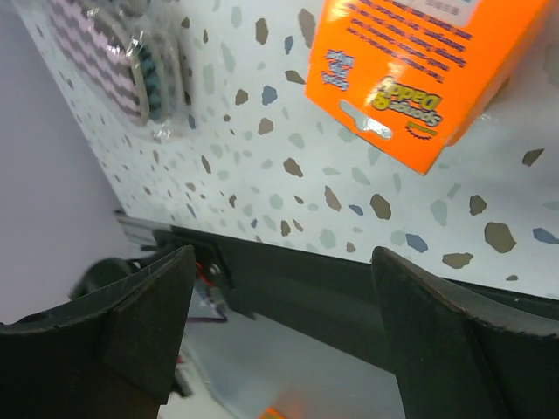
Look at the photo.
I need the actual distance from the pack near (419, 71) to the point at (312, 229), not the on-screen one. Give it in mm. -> 182mm
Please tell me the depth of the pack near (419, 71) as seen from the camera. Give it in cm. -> 12.2cm
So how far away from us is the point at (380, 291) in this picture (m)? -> 0.139m
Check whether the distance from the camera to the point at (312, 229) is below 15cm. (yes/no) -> No
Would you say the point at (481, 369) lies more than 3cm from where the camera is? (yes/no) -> Yes
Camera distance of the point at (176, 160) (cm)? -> 40.3cm
